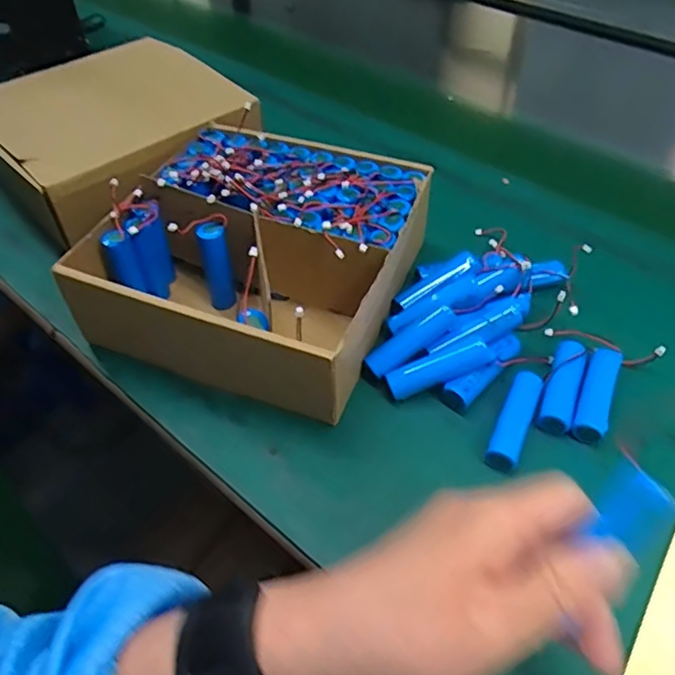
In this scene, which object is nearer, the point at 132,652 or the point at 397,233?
the point at 132,652

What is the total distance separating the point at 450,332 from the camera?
393 mm

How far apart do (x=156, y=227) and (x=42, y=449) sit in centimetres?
97.4

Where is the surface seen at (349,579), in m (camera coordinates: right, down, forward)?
(0.004, 0.089, 0.216)

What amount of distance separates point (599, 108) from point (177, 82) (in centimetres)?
146.2

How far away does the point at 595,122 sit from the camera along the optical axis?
1707 mm

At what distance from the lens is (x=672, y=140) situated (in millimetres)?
1646

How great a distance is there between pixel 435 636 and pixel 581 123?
183.1 cm

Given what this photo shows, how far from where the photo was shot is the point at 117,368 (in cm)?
41.4

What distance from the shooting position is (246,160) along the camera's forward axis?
445 millimetres

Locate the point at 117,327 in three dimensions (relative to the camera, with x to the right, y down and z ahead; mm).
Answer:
(-156, -7, 416)

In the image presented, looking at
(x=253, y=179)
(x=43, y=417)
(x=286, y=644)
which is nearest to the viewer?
(x=286, y=644)

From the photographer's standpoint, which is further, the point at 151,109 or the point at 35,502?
the point at 35,502

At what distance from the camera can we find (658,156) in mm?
1690

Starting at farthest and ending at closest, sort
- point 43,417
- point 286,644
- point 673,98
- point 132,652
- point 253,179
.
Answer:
point 673,98 → point 43,417 → point 253,179 → point 132,652 → point 286,644

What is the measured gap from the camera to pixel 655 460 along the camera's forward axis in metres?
0.345

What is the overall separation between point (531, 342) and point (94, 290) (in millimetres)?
293

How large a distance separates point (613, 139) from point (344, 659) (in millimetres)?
1849

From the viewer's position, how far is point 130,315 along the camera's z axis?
414 millimetres

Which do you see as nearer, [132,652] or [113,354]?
[132,652]

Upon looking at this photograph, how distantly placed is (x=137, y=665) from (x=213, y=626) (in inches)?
1.49

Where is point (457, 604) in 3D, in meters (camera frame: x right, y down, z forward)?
(0.040, 0.090, 0.198)

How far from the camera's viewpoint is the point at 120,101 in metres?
0.588
